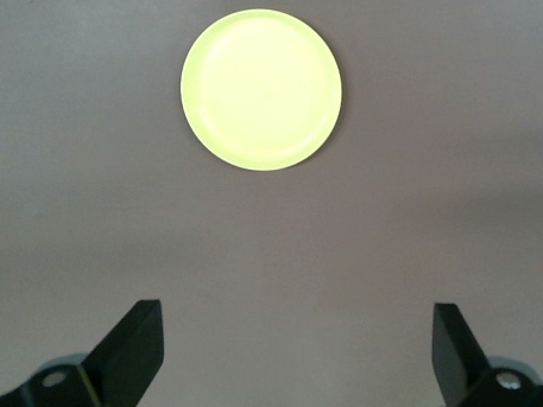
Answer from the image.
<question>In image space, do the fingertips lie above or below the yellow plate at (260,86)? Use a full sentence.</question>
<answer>In the image, the fingertips are below the yellow plate at (260,86).</answer>
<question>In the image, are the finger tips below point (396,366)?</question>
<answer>No.</answer>
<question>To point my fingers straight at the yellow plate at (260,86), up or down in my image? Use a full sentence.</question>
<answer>To point straight at the yellow plate, the robot's hand shifts in its camera picture up.</answer>
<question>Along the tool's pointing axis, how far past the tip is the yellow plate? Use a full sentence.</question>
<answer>Depth-wise, along the approach, the yellow plate lies in front of the fingers by 38.4 cm.</answer>
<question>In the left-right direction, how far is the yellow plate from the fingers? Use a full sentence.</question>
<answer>To be in line with the yellow plate, the fingertips should slide 7.0 cm left.</answer>
